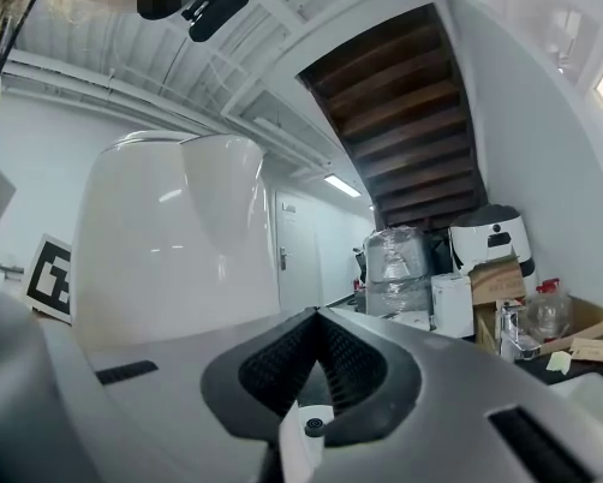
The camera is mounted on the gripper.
Along the camera's viewing axis, the surface at (354, 177) is 12 ft out.
Going straight from the surface at (364, 111) to the surface at (454, 136) covers 3 ft.
Measured from the camera, the surface at (454, 136) is 4 ft away.
Of the surface at (346, 243) and the surface at (356, 58), the lower depth value goes to the surface at (356, 58).
The surface at (356, 58) lies at a distance from the surface at (346, 243) of about 12 ft.
Judging by eye, the surface at (316, 95) is 4 ft from the camera.
The camera depth at the surface at (272, 145) is 7 ft.
